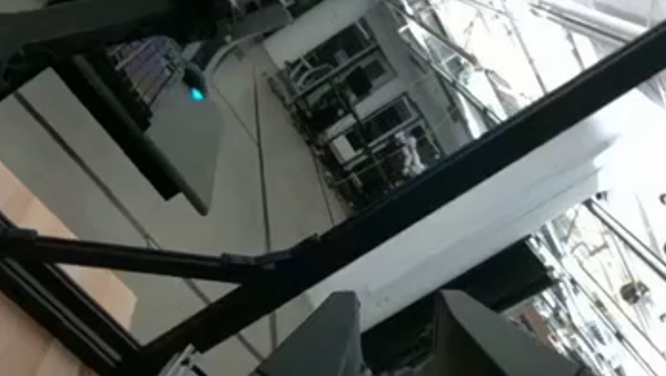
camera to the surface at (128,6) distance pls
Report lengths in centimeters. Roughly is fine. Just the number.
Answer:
63
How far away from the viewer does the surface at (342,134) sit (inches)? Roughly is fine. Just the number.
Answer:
213
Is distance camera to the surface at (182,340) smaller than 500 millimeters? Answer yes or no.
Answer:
no
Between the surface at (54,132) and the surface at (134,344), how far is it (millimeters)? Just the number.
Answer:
2318
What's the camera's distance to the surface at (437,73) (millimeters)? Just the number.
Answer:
5252
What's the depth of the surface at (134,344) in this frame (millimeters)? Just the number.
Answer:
741
